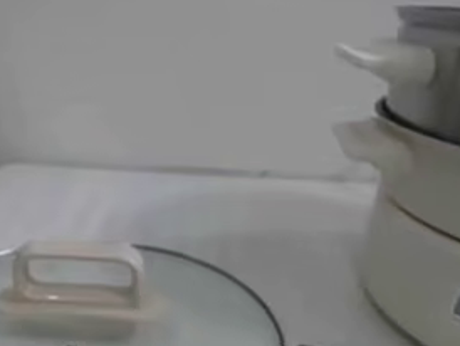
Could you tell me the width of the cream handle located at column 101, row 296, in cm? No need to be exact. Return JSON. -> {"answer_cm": 4}
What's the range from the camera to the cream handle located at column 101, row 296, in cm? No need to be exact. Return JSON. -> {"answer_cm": 38}
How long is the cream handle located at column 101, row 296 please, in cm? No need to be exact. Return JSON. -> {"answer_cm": 9}
